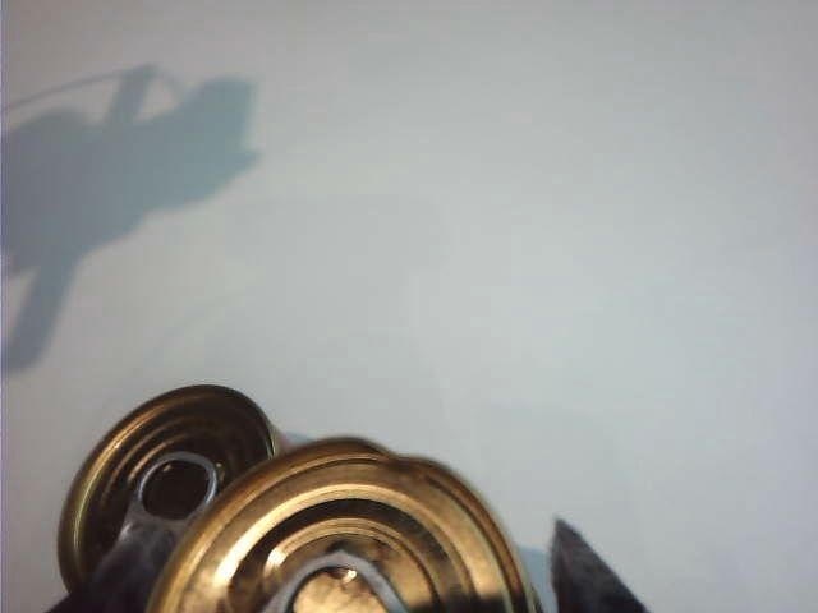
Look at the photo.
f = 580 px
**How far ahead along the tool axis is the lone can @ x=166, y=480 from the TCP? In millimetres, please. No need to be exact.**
31

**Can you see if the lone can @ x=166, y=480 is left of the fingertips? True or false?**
True

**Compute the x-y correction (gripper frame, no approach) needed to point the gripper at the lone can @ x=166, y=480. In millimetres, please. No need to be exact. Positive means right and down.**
[-49, 24]

